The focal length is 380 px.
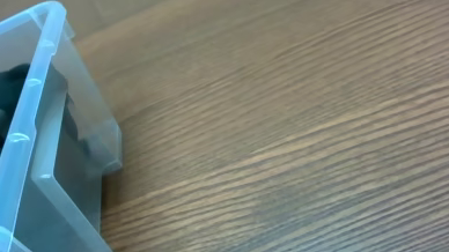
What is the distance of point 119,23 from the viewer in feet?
1.94

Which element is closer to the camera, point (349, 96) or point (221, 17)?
point (349, 96)

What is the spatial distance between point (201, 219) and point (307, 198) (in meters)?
0.08

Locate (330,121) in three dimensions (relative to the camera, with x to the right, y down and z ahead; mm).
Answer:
(86, -4, 308)

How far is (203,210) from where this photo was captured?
0.29 meters

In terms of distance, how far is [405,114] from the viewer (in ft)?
0.94

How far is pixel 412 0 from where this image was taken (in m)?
0.39

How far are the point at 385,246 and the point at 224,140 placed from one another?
0.512ft

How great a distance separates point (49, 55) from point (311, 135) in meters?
0.20

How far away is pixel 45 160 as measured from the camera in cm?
21.3

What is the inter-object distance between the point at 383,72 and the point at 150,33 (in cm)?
32.3

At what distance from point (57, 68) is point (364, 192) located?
235mm

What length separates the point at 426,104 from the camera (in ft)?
0.95

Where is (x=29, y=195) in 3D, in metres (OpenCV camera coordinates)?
(-0.103, 0.036, 0.192)

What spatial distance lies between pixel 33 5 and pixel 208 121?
38.2 centimetres

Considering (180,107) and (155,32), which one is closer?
(180,107)

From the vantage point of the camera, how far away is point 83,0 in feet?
1.87

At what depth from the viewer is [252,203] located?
0.905 feet

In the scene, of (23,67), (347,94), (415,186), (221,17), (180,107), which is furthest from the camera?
(221,17)

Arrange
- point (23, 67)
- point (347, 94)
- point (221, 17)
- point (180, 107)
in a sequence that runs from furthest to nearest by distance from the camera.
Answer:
point (221, 17) > point (180, 107) > point (347, 94) > point (23, 67)

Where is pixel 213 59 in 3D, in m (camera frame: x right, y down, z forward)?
(-0.013, -0.075, 0.429)

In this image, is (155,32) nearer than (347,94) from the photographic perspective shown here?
No

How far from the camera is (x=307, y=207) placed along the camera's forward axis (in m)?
0.26
